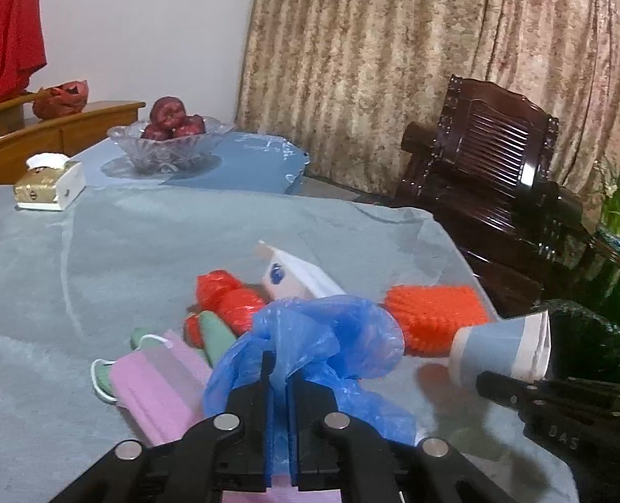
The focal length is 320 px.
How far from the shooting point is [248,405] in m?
0.08

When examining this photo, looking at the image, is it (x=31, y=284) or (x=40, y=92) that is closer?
(x=31, y=284)

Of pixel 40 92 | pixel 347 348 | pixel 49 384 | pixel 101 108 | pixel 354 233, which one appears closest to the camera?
pixel 347 348

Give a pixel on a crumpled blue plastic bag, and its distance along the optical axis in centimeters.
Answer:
[325, 340], 12.3 centimeters

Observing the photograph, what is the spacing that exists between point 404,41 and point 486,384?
2137 millimetres

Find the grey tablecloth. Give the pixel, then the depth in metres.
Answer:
[21,287], 0.234 metres

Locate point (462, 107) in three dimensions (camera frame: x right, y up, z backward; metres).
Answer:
(0.873, 0.823, -1.512)

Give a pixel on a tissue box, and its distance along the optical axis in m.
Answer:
(47, 184), 0.360 m

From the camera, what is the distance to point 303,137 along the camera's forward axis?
2.22 m

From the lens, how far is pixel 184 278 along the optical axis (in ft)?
1.00

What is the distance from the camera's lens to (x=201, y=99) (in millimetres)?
1974

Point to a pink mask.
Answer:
(155, 386)

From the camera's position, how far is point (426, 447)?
2.46 inches

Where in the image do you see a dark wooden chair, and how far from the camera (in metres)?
[485,169], 1.528 metres

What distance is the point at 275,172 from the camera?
662 millimetres

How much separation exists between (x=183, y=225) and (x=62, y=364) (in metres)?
0.25

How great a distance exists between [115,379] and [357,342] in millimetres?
146

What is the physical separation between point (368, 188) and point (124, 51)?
71.13 inches

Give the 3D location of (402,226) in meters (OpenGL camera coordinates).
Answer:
(0.139, 0.038, -0.462)

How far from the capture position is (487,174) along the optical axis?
1.53 m

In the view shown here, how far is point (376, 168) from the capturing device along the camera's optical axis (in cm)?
210.0

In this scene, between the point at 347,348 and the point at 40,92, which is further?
the point at 40,92

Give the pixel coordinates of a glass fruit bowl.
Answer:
(166, 138)
